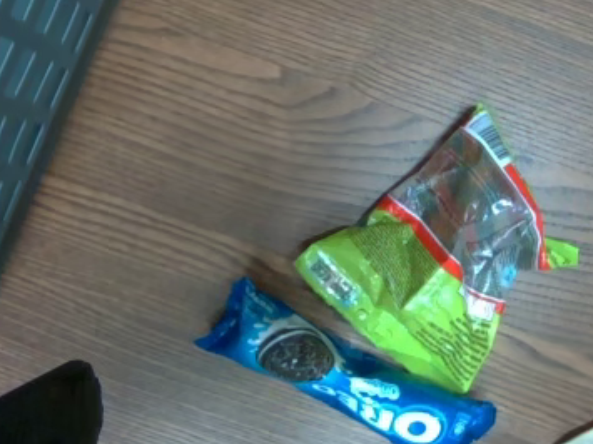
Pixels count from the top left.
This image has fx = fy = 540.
Question: Would the packet located at (x=430, y=419) get closer to the centre if the camera's view shifted left?
(a) yes
(b) no
Answer: b

Question: If the robot kept only the left half of the image, would the packet located at (x=430, y=419) still be visible?
(a) yes
(b) no
Answer: b

